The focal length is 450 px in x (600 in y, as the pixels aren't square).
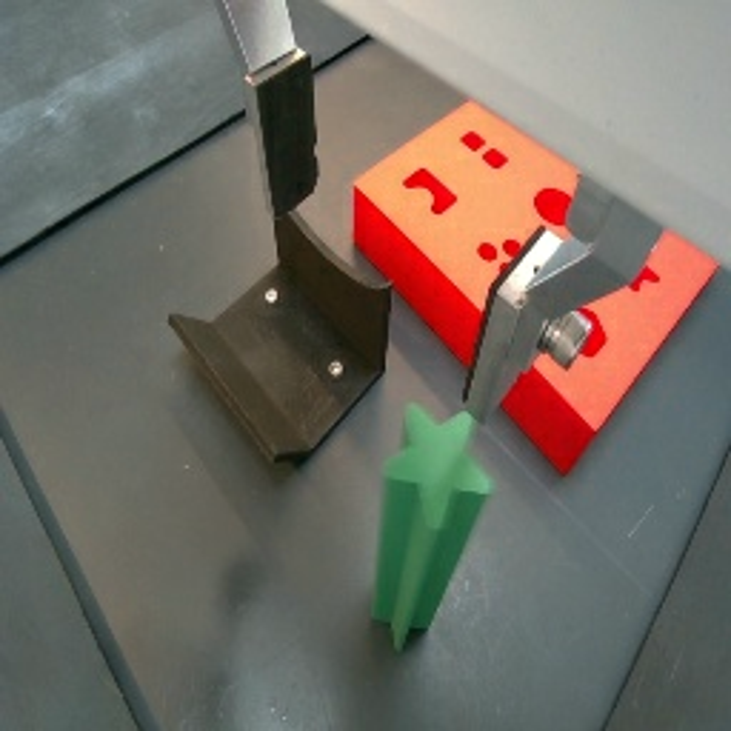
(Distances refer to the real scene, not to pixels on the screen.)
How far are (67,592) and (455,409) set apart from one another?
0.263 metres

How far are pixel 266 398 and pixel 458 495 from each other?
0.658 feet

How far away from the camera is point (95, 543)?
0.283m

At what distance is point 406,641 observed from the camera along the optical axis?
0.856ft

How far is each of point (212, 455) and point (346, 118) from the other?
32.2 centimetres

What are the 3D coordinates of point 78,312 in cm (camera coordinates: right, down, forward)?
(-23.0, -3.3, 36.4)

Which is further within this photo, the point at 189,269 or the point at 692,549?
the point at 189,269

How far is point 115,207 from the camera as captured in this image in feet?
1.387

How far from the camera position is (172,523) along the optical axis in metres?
0.289

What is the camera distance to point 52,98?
15.82 inches

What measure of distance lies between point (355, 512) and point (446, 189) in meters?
0.208

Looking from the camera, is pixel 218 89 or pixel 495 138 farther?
pixel 218 89

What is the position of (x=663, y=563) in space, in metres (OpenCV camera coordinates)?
(0.196, 0.096, 0.283)

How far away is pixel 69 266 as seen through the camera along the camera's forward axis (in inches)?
15.25

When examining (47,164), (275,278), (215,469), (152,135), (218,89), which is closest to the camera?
(215,469)

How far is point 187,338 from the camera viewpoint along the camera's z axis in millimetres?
309

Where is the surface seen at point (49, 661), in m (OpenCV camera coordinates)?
(-0.159, 0.115, 0.228)

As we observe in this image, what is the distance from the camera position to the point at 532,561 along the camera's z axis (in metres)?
0.282

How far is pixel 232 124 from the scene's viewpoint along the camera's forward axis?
0.483 m

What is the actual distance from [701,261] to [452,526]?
299 mm

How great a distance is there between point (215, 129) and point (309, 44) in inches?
5.73

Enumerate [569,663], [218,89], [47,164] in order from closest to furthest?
1. [569,663]
2. [47,164]
3. [218,89]
